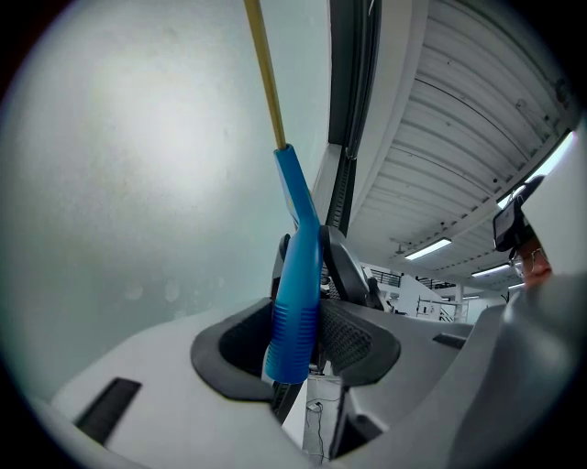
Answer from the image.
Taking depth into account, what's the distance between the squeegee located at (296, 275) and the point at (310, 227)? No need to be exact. The squeegee located at (296, 275) and the point at (310, 227) are 4cm apart.
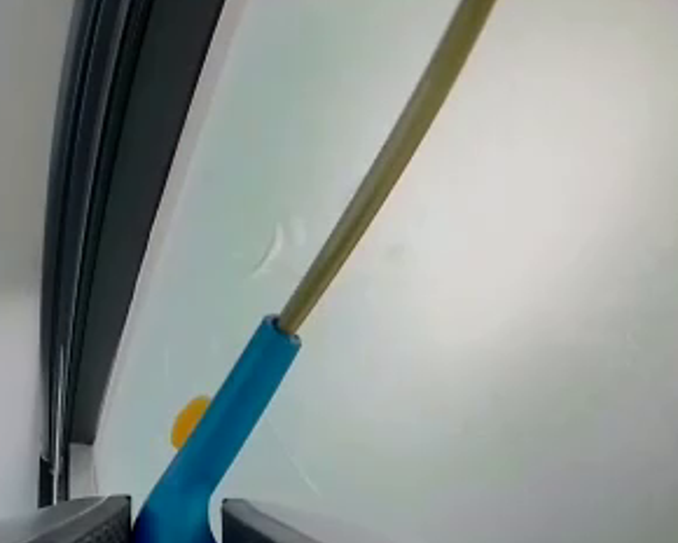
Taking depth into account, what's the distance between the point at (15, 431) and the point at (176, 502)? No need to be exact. The point at (15, 431) and the point at (176, 502) are 72cm apart.
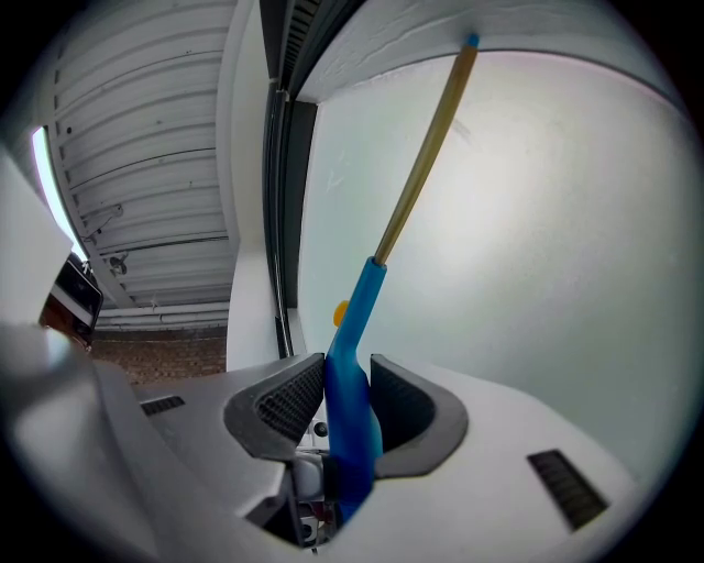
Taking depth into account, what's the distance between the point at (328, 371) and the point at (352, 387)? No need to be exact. The point at (328, 371) and the point at (352, 387) are 2cm apart.
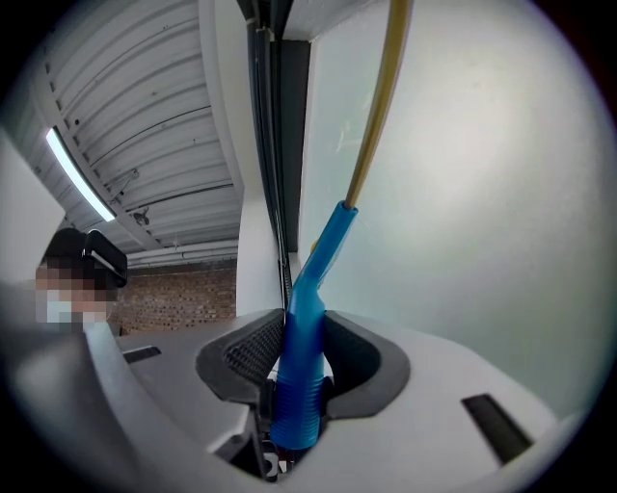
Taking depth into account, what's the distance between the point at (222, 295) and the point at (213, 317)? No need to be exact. The point at (222, 295) and the point at (213, 317) are 28cm apart.
